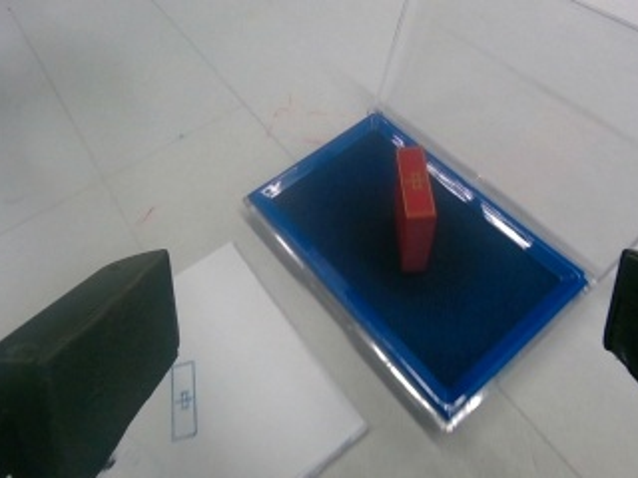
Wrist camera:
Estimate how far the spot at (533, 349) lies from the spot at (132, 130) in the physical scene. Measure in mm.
Roughly 249 mm in a straight line.
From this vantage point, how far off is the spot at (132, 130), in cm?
Looks like 26.9 cm.
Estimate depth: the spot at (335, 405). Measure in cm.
I'd estimate 17.0 cm.
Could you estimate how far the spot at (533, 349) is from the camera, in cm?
Looks like 17.1 cm.
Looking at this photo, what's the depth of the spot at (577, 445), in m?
The depth is 0.152 m.
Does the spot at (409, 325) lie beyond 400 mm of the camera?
nope
